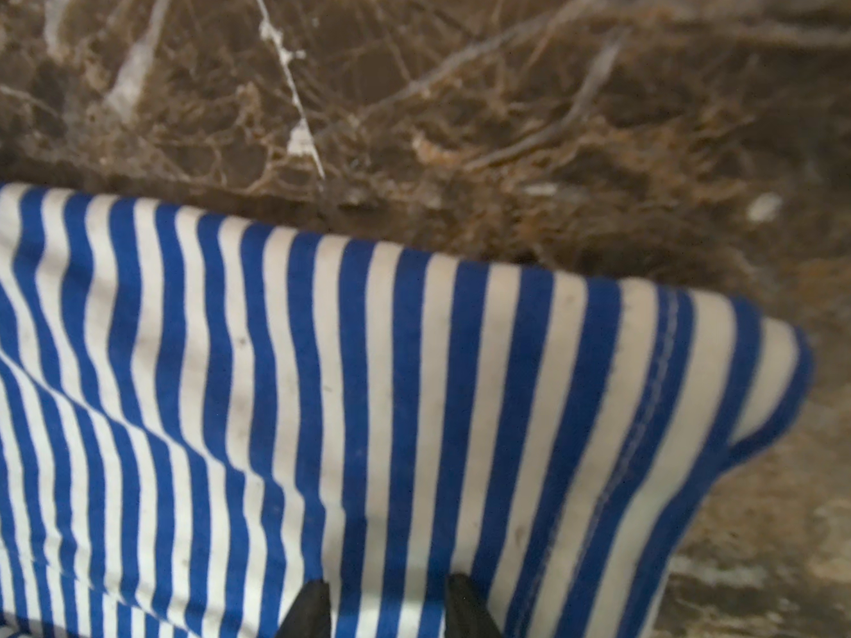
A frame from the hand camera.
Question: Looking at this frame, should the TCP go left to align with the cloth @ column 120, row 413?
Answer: yep

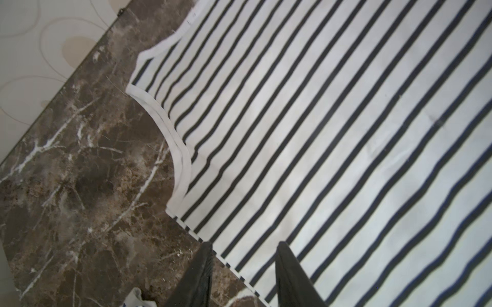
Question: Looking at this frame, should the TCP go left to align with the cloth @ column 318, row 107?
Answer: nope

